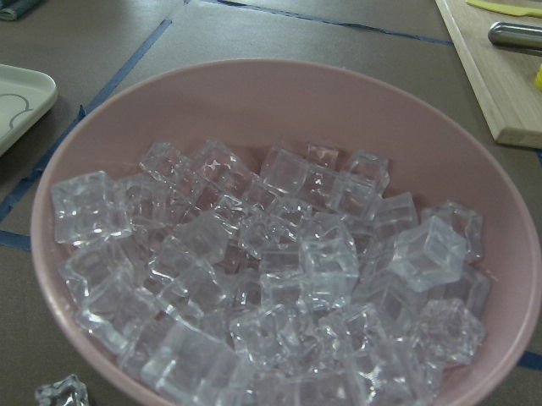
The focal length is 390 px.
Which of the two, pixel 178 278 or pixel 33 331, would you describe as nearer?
pixel 178 278

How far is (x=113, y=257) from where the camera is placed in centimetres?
15.3

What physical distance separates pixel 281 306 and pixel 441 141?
0.404 ft

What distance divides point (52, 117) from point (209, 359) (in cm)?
28.4

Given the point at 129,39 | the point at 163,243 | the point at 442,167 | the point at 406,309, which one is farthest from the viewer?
the point at 129,39

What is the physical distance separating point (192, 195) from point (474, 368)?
157 millimetres

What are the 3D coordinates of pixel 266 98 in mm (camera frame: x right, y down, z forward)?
(-3, -64, 236)

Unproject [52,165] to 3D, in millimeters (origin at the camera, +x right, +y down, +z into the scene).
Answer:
(-89, -16, 160)

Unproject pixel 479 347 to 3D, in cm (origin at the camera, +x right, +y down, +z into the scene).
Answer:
(7.9, 5.4, 14.9)

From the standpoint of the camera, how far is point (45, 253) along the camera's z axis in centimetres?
13.8

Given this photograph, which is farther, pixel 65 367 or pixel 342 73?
pixel 342 73

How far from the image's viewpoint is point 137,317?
139 mm

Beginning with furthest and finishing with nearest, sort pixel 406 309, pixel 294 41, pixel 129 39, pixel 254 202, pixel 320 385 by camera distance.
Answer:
pixel 294 41 → pixel 129 39 → pixel 254 202 → pixel 406 309 → pixel 320 385

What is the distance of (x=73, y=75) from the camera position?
370mm

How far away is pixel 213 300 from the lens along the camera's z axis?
17.2cm

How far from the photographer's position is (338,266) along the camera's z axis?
0.179 meters

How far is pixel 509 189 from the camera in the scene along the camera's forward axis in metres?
0.179

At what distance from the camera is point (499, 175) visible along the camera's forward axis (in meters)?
0.184

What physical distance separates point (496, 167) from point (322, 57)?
0.294 meters

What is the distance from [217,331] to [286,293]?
0.035 m

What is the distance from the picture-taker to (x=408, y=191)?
0.225 meters

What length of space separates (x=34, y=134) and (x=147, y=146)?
0.159 m

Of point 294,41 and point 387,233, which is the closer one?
point 387,233
